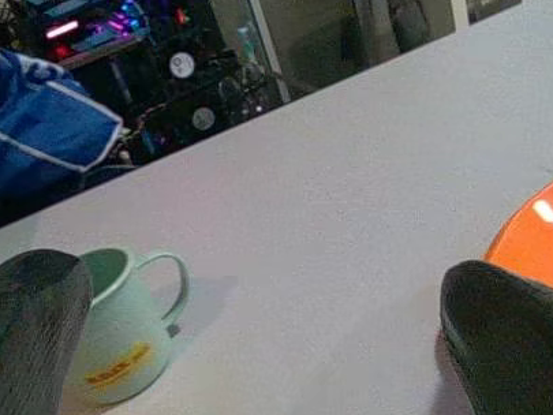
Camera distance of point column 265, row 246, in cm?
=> 45.9 centimetres.
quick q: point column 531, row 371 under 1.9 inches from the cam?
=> No.
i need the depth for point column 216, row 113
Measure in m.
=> 1.077 metres.
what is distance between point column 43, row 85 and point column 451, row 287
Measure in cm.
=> 89.3 centimetres.
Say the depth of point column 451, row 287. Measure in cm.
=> 10.0 centimetres.
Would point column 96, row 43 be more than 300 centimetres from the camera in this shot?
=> No.
